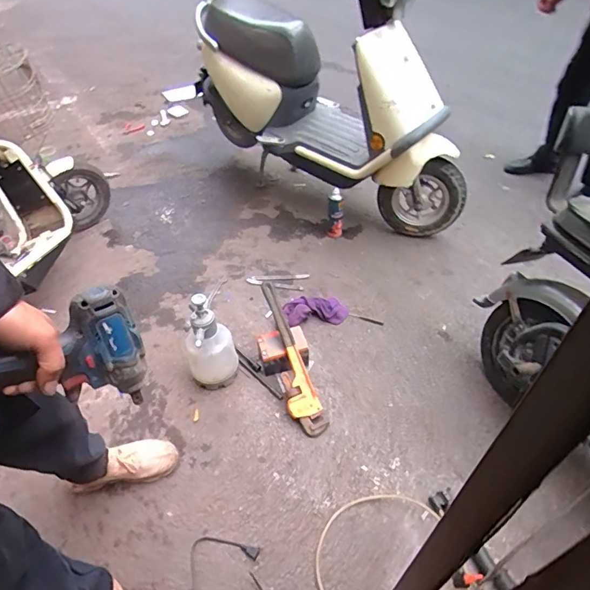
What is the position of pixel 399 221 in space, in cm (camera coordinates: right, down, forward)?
(44.5, -31.3, 183.3)

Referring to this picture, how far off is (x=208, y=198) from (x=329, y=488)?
4.859 ft

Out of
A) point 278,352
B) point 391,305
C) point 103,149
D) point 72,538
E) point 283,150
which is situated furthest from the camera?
point 103,149

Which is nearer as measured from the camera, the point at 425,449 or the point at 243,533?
the point at 243,533

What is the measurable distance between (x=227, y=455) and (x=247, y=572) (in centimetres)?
30.3

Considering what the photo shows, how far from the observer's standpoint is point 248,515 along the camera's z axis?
1.08m

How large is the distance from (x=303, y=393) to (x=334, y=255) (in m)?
0.73

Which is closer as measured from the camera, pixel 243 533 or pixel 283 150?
pixel 243 533

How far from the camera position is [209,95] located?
6.662ft

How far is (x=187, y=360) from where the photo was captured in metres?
1.40

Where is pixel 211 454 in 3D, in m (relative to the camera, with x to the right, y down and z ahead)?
(-0.240, 0.460, 1.201)

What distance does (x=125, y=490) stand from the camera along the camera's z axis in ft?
3.69

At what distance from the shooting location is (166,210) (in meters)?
2.01

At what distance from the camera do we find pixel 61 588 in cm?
68.7

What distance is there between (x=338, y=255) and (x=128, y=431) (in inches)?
41.61

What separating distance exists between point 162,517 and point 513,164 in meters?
2.15

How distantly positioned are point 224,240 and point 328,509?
1166 millimetres

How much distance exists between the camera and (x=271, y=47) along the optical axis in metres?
1.64

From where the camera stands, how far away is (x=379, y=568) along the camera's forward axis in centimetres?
99.7

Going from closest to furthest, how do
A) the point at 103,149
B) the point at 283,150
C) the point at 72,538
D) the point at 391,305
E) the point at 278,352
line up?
1. the point at 72,538
2. the point at 278,352
3. the point at 391,305
4. the point at 283,150
5. the point at 103,149

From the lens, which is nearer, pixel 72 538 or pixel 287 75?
pixel 72 538

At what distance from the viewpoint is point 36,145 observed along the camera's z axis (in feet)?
5.07

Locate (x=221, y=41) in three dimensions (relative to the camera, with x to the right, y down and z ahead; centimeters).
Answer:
(-28.8, -99.3, 169.6)
